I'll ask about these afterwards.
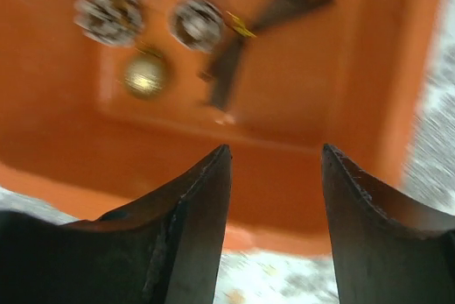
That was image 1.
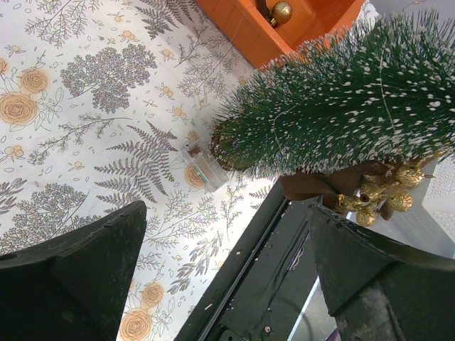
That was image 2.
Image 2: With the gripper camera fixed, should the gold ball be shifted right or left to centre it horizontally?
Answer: Left
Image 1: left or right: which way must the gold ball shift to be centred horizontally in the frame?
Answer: Right
